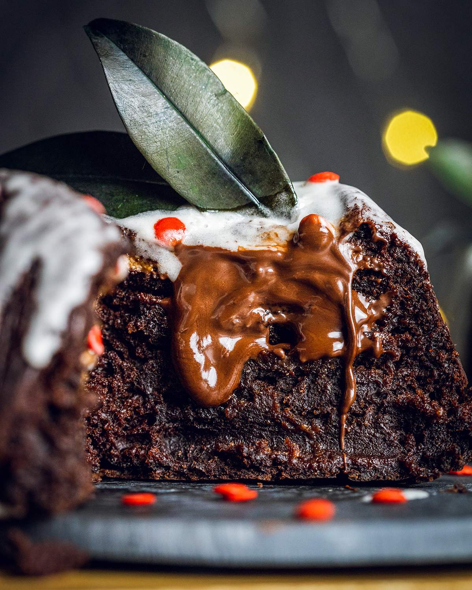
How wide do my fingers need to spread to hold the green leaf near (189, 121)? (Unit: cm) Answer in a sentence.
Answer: It's about 2.1 cm across.
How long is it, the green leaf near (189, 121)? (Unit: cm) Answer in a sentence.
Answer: My estimate is 5.5 cm.
